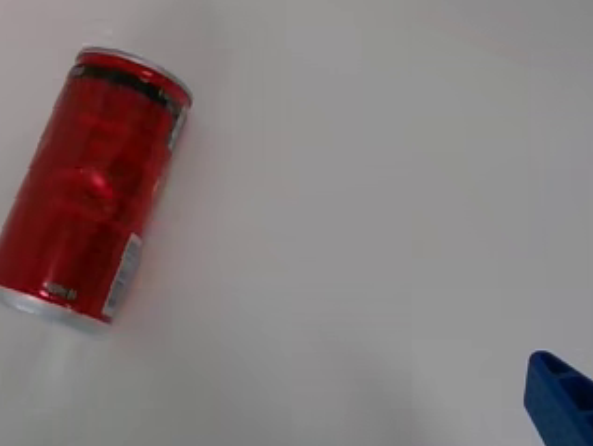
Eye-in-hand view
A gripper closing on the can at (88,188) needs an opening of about 5 cm.
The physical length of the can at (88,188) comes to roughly 10 cm.
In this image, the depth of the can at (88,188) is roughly 28 cm.
